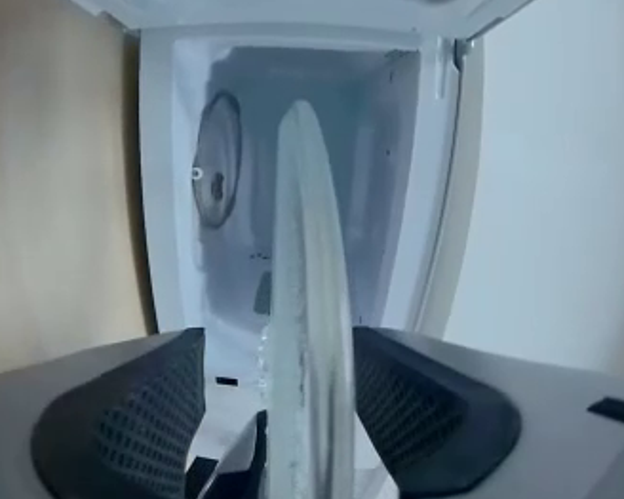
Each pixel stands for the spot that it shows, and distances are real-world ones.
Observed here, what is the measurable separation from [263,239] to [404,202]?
0.322 m

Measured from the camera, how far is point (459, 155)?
0.195 metres

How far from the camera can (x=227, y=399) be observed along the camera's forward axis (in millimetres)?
288

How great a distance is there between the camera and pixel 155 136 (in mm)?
184

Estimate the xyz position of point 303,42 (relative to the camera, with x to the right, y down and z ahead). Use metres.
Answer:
(-0.004, -0.141, 0.164)

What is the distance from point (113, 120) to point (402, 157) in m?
0.225

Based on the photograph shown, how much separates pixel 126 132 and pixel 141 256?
0.385ft

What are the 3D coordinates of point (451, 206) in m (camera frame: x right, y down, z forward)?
(0.108, -0.030, 0.211)

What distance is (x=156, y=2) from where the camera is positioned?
4.34 inches

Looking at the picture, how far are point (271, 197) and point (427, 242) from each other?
0.989 ft

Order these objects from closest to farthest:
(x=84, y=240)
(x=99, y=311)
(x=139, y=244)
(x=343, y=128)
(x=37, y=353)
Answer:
(x=37, y=353) → (x=84, y=240) → (x=99, y=311) → (x=139, y=244) → (x=343, y=128)

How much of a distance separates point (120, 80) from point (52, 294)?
0.161m

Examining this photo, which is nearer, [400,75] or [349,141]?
[400,75]

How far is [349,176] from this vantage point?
1.453 ft

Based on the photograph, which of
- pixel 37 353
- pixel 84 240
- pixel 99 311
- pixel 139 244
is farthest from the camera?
pixel 139 244

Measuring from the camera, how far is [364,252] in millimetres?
395

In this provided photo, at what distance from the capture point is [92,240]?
17.6cm

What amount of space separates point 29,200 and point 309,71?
376mm

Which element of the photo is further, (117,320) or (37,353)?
(117,320)

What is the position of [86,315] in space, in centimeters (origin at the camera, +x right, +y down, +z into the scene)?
(-16.5, 5.6, 18.0)

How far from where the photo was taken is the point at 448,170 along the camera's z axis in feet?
0.658

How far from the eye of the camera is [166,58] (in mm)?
159
